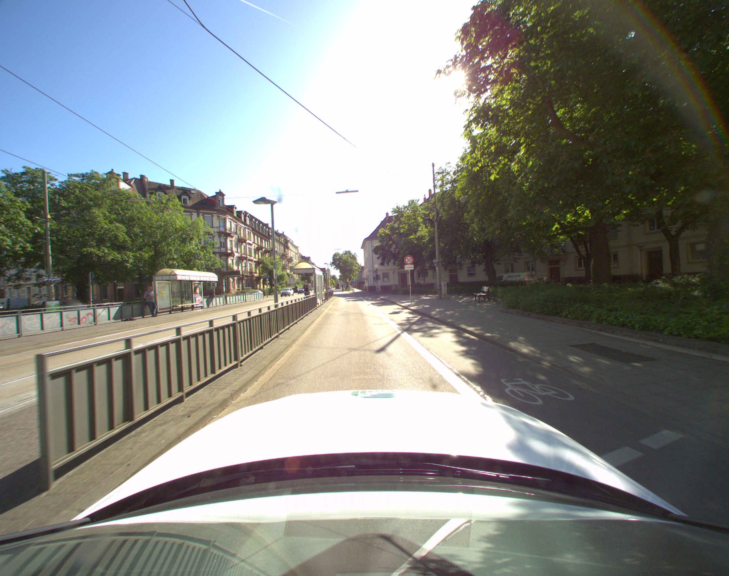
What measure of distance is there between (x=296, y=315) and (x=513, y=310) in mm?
8150

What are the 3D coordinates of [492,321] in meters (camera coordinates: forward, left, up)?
(8.99, -4.05, -1.14)

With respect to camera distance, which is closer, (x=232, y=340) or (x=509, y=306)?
(x=232, y=340)

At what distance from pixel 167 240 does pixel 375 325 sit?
28267 millimetres

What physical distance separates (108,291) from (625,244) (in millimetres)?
65227

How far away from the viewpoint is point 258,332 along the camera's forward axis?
20.2 feet

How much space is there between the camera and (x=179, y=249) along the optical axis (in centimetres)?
3163

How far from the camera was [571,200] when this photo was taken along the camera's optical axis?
6268 mm

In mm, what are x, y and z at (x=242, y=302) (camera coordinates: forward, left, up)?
(30110, 14046, -1761)

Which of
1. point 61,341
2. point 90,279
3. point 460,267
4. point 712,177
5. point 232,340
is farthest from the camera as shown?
point 460,267

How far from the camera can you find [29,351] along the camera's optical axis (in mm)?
7929

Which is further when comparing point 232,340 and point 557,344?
point 557,344

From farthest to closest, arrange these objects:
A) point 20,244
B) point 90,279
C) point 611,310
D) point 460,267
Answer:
1. point 460,267
2. point 90,279
3. point 20,244
4. point 611,310

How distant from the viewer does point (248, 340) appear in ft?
17.8

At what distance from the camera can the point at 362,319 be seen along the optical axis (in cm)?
1168

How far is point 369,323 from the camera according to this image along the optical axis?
1028cm

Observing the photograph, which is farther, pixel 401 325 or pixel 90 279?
pixel 90 279

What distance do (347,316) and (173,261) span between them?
27.5 m

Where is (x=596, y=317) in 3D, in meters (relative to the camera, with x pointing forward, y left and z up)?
(6.98, -5.81, -0.78)

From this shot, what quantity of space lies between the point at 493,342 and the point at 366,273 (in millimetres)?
54733

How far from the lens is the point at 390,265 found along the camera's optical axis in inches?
2069

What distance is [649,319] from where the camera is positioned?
5815 mm

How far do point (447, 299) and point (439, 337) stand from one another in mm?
11957
